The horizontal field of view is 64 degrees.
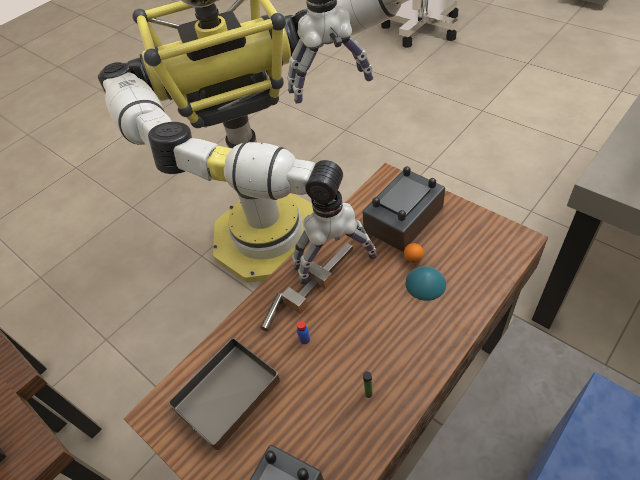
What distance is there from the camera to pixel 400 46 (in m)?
3.697

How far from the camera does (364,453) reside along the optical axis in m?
1.244

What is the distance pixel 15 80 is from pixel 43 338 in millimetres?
2527

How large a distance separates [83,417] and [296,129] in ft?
6.577

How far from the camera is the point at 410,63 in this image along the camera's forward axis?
11.636ft

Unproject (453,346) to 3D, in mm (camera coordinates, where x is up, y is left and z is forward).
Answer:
(-290, -364, 1397)

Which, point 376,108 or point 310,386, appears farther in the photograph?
point 376,108

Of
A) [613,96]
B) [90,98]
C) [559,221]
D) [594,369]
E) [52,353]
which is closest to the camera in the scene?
[594,369]

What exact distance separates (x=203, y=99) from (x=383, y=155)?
138.7 cm

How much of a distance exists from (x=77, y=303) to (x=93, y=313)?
120 mm

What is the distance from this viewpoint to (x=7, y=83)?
12.962 feet

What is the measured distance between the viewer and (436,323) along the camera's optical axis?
4.747 feet

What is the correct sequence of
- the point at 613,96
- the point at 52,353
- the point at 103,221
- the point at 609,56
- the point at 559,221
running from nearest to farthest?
1. the point at 52,353
2. the point at 559,221
3. the point at 103,221
4. the point at 613,96
5. the point at 609,56

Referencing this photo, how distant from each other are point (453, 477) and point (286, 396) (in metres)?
0.461

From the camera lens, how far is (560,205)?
8.536 ft

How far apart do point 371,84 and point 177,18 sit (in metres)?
1.976

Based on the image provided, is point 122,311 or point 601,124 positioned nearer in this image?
point 122,311

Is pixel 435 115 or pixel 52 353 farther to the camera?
pixel 435 115

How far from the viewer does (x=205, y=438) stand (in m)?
1.263

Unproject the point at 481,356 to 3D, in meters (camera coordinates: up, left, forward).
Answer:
(-0.485, -0.672, 2.133)

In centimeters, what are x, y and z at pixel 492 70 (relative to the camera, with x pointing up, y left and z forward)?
(112.3, -114.3, 339.4)

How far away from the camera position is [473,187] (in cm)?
274.4

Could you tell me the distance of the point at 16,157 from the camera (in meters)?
3.340
